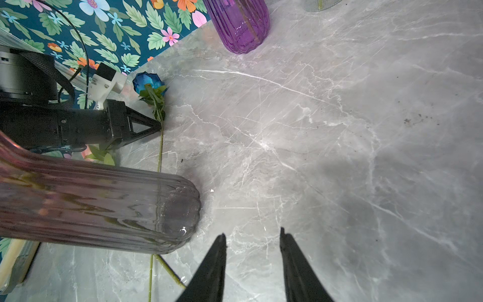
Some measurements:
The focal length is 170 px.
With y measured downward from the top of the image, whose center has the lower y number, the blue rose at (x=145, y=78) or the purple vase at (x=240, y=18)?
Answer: the purple vase
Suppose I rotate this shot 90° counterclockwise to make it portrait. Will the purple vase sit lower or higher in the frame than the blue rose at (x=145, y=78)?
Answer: higher
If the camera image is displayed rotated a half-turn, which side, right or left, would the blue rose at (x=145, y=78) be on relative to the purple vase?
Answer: right
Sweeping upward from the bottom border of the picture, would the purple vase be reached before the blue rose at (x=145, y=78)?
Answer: no
